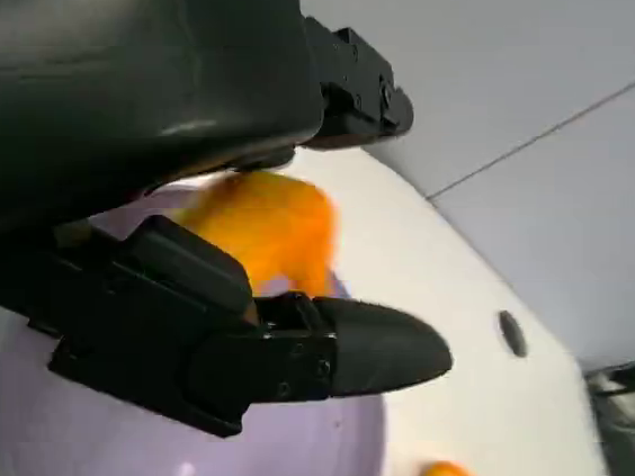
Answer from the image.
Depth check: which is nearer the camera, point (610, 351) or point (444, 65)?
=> Closer: point (444, 65)
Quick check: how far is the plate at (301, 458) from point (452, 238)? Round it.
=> They're about 32 cm apart.
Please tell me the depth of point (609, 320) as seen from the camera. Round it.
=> Maybe 53 cm.
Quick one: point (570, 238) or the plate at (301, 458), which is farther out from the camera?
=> Farther: point (570, 238)
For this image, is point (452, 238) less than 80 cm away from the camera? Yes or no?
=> yes
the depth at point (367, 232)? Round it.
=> Close to 38 cm.
